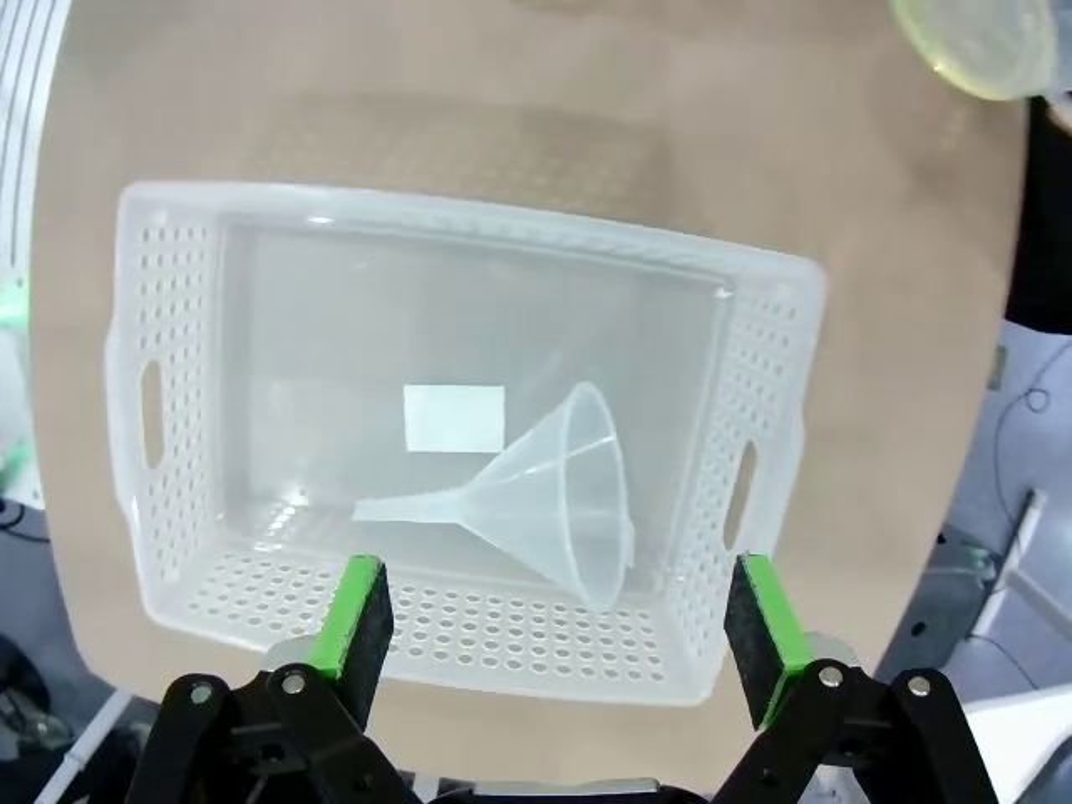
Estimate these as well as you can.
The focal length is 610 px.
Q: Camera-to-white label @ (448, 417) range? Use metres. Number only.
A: 0.305
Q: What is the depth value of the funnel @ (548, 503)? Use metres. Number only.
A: 0.309
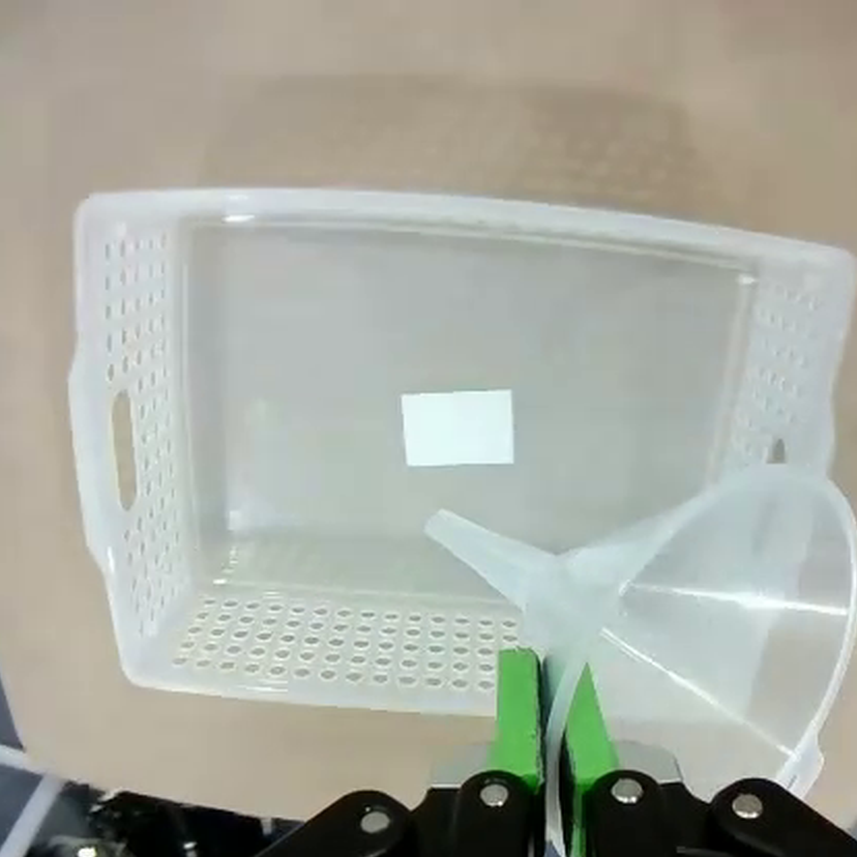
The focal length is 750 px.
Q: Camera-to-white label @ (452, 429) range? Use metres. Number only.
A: 0.346
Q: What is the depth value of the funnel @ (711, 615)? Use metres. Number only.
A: 0.181
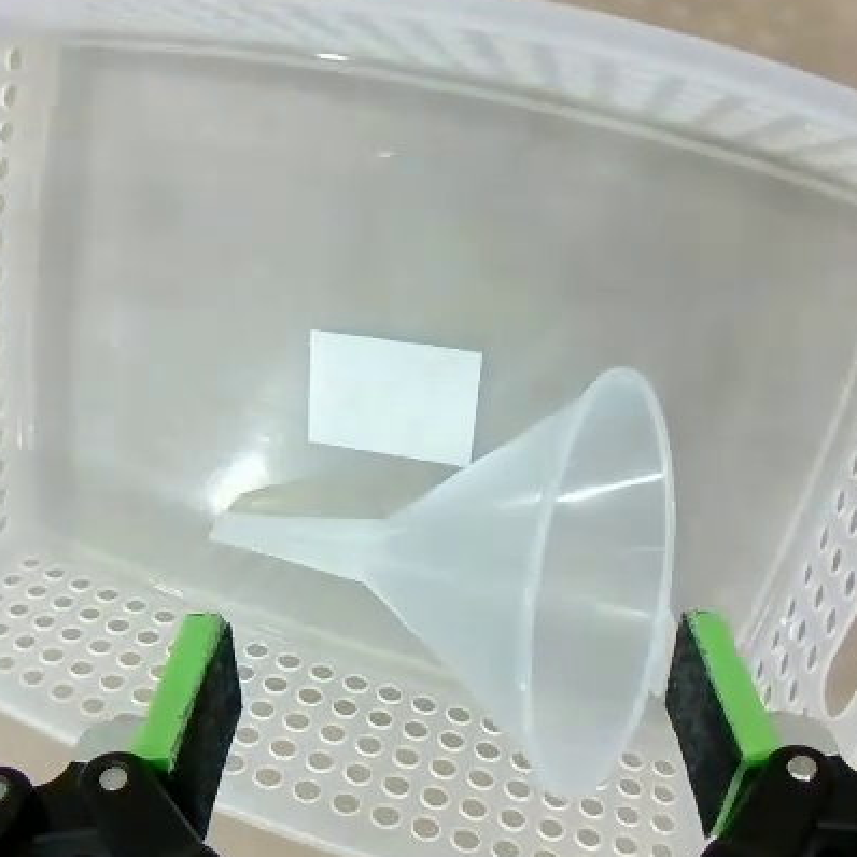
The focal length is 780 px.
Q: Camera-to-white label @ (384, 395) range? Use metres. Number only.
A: 0.228
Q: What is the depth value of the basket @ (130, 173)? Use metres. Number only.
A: 0.221
